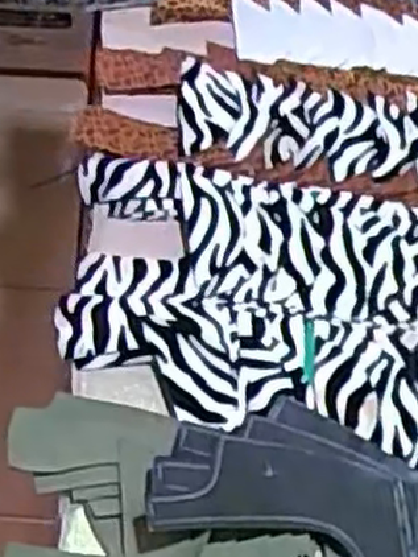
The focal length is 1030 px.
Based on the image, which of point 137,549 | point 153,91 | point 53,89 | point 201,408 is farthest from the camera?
point 53,89

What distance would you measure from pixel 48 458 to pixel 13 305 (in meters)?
1.032

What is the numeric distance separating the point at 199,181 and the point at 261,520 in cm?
30.6

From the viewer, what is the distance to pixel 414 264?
2.758 feet

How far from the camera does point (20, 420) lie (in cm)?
70.0

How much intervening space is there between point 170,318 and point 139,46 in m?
0.340

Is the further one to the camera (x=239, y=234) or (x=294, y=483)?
(x=239, y=234)

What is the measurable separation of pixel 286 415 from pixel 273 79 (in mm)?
355

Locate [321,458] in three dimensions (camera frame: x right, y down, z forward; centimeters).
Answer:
(7.5, 12.2, 70.0)

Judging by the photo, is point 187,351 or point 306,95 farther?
point 306,95

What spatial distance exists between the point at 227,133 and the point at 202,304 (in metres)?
0.192

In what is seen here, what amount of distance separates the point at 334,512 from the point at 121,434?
0.487ft

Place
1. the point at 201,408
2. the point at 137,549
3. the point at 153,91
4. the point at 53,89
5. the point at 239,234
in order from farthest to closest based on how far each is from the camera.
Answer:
the point at 53,89 → the point at 153,91 → the point at 239,234 → the point at 201,408 → the point at 137,549

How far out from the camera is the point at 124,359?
2.444 ft

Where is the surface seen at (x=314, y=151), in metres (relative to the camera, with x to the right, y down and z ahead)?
(0.090, -0.110, 0.913)

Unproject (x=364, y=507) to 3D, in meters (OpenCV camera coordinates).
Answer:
(0.101, 0.150, 0.681)

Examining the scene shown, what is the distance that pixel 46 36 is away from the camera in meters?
1.999

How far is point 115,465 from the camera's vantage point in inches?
26.82

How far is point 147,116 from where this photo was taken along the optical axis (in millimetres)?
920

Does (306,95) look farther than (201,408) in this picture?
Yes

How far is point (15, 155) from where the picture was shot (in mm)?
2006

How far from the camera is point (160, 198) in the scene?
84.6cm

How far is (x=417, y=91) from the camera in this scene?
3.169ft
